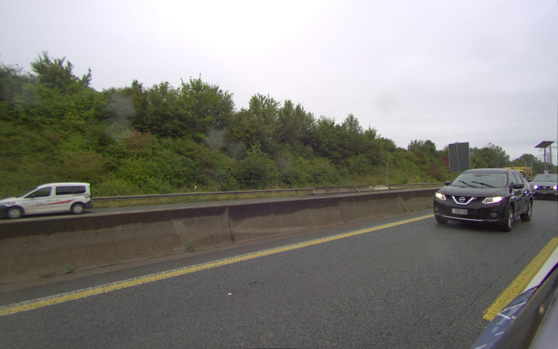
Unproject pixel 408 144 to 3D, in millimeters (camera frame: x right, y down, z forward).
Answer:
(36427, -6914, 78896)

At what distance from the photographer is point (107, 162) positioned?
2553cm

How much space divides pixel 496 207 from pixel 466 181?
2.61 meters

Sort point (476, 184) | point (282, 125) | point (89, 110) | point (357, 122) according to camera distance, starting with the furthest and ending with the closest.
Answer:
point (357, 122), point (282, 125), point (89, 110), point (476, 184)

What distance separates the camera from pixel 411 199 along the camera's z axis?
12.1 metres

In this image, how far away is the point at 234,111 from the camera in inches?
1604

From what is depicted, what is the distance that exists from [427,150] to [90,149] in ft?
261

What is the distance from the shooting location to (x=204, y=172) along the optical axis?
3033 cm

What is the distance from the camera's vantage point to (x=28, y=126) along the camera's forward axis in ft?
86.6

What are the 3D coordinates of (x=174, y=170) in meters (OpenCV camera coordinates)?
(-9.79, -0.05, 28.01)

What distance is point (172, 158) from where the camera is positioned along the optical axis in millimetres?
28185

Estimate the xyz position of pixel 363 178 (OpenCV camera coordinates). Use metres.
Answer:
(15.62, 1.21, 51.27)

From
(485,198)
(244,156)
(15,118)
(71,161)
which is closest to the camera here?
(485,198)

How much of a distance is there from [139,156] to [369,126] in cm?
4702

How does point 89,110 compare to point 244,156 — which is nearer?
point 89,110

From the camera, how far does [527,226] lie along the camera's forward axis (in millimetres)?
8124

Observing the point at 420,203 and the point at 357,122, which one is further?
the point at 357,122

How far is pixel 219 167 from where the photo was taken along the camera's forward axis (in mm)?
31140

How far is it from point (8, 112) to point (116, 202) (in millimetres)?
14781

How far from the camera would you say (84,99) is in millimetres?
28621

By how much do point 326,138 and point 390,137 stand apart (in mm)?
34818

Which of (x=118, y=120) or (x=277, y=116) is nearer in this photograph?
(x=118, y=120)

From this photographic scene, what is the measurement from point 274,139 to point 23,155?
2932 centimetres
